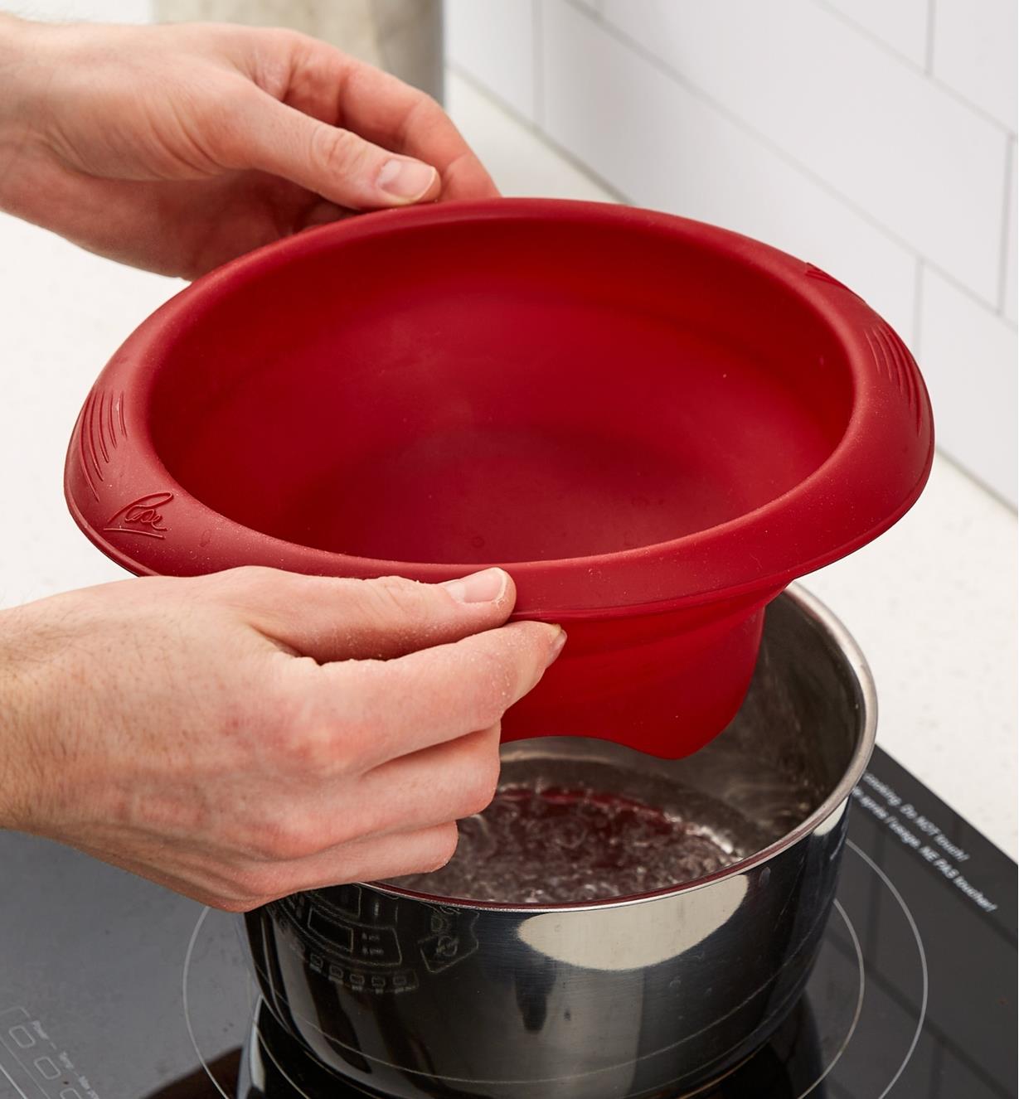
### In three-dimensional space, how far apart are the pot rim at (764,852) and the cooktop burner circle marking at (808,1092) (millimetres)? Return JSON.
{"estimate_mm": 105}

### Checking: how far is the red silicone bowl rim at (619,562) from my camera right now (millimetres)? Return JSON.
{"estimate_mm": 524}

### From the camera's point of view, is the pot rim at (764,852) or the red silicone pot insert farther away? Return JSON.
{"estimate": "red silicone pot insert"}

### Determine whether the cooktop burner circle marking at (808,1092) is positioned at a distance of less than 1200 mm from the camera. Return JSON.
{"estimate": true}

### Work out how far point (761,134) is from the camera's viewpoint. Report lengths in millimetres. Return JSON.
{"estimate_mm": 933}

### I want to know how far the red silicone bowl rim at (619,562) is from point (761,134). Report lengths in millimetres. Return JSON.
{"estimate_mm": 448}

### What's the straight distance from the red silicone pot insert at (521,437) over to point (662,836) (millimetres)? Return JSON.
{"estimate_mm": 132}

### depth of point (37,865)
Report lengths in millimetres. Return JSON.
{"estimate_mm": 717}

